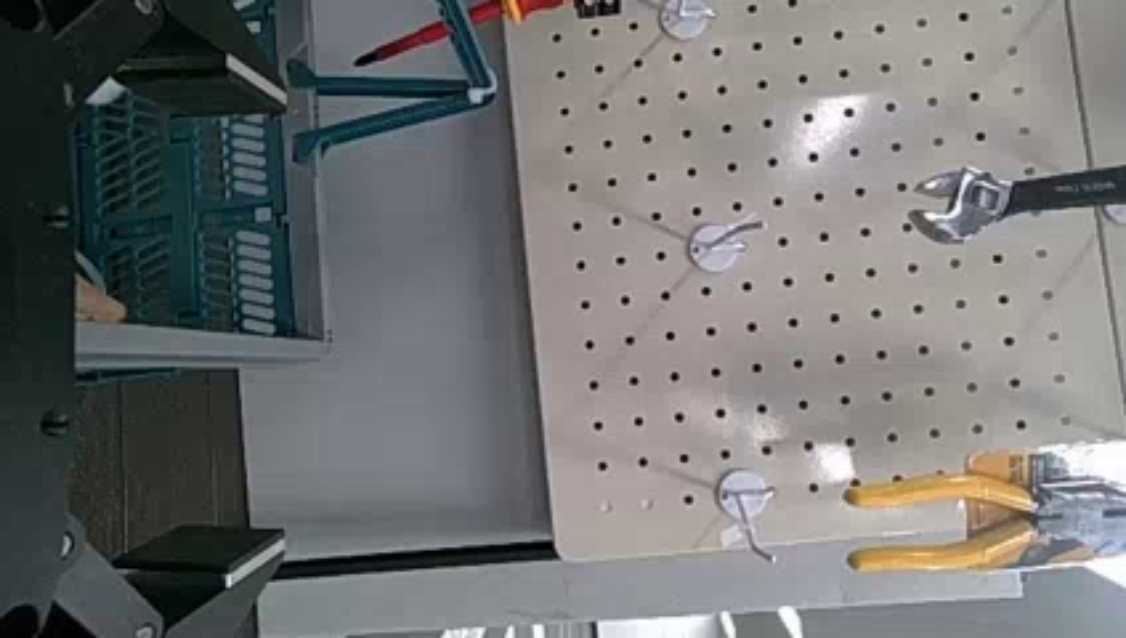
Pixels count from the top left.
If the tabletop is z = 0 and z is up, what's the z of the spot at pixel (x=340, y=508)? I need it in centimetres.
0.0 centimetres

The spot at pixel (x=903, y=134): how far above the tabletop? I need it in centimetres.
3.3 centimetres

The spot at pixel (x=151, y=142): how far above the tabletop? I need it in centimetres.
13.6 centimetres

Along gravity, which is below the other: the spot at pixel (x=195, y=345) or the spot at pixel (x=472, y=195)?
the spot at pixel (x=472, y=195)

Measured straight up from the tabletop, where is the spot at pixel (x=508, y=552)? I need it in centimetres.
2.2 centimetres

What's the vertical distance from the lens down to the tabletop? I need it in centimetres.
45.4 centimetres

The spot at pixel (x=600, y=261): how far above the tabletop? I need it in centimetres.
3.7 centimetres

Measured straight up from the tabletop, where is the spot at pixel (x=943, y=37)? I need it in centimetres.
3.1 centimetres

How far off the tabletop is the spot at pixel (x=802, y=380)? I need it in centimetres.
3.5 centimetres

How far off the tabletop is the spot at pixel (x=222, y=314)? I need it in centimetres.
14.1 centimetres

